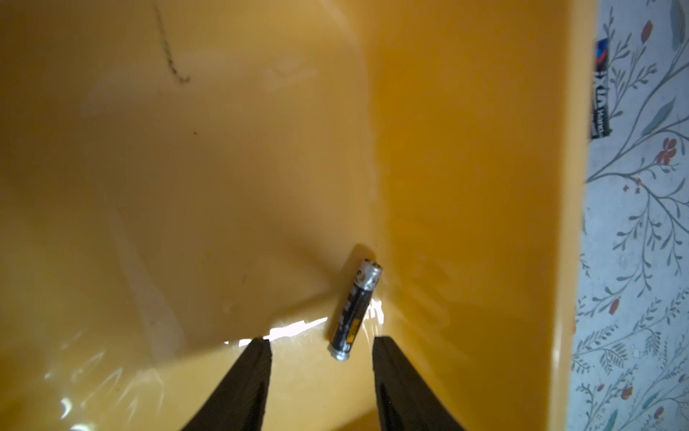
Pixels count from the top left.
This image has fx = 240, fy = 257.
Q: In the image from the wrist camera, what shift lines the gripper up on the battery at [369, 271] (millimeters)?
A: 17 millimetres right, 23 millimetres up
Q: Tool tip moves 30 millimetres along its heading. Still short of the battery at [369, 271] afterwards?
A: No
